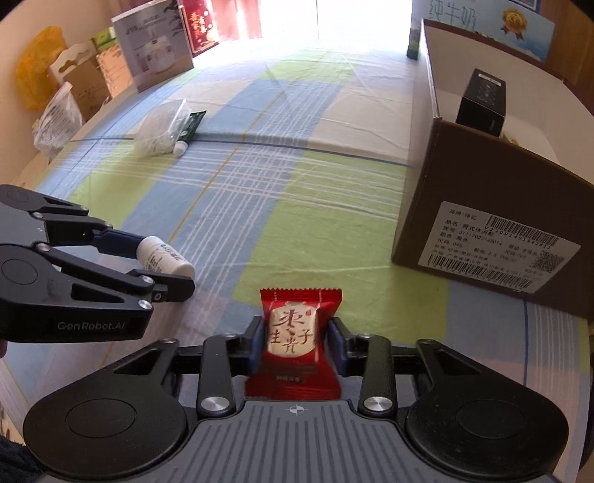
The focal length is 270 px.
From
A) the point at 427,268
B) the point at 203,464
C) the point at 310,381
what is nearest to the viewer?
the point at 203,464

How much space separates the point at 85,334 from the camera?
8.4 cm

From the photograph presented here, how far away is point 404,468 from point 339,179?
234 mm

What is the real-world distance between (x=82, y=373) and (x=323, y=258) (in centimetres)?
21.0

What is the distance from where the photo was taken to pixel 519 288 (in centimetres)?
15.2

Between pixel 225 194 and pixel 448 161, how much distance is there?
0.630ft

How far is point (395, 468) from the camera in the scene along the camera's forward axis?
3.8cm

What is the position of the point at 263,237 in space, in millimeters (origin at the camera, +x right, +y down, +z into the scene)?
(-25, -15, 213)

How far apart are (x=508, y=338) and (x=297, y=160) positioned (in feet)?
0.792

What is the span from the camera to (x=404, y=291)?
0.589ft

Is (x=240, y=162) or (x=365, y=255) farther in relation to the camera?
(x=240, y=162)

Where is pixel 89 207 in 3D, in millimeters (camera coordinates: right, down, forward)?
(-244, -59, 259)

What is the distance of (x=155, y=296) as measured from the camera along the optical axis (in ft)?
0.463

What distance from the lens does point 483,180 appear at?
105 mm

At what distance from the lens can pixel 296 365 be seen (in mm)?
121

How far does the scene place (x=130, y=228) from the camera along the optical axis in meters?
0.231

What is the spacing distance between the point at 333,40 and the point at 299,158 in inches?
18.54

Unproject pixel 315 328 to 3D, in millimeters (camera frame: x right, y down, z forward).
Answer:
(9, 34, 129)

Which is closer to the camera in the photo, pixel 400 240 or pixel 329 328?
pixel 329 328

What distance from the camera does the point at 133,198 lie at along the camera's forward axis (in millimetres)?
256

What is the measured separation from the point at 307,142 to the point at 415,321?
0.206 meters

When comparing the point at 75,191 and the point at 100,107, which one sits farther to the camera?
the point at 100,107

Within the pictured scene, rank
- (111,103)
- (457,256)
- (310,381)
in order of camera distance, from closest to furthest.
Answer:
(310,381) → (457,256) → (111,103)
